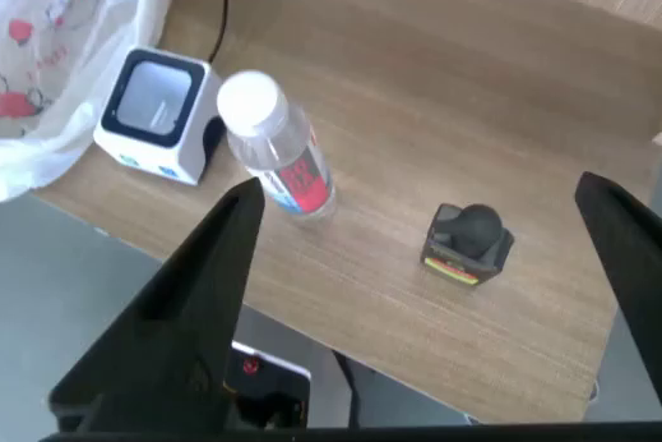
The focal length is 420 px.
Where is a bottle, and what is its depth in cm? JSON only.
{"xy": [272, 137], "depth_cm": 25.5}
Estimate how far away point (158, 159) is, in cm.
40.0
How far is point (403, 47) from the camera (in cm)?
49.7
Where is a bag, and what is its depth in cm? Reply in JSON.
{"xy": [61, 28], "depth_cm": 50.9}
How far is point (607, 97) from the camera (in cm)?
47.1
